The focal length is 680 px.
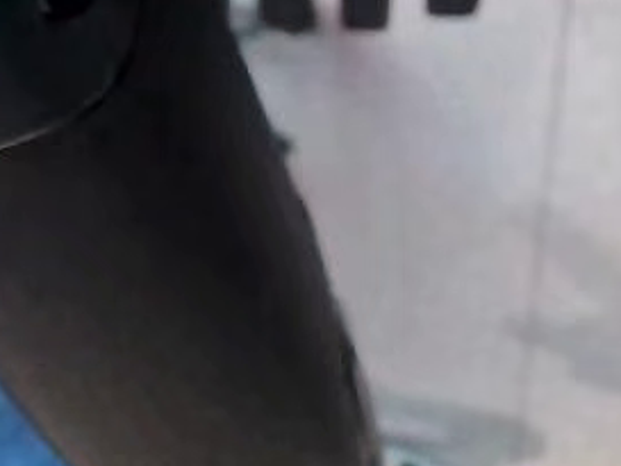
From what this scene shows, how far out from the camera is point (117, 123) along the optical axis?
0.06 m

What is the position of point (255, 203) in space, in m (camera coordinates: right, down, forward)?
(-0.006, -0.003, 0.070)

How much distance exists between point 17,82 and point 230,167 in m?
0.02

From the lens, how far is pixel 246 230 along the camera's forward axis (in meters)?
0.07

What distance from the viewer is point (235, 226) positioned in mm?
69

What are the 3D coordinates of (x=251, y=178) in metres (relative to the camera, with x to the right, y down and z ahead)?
(-0.006, -0.006, 0.070)

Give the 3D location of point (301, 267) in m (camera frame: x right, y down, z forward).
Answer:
(-0.001, 0.004, 0.079)

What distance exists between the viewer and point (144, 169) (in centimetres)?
6.1

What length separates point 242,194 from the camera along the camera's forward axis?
69 mm

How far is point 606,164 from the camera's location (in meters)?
0.65

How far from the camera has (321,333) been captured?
0.08 meters

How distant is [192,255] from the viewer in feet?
0.22

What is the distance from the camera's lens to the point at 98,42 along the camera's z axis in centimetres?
5.5
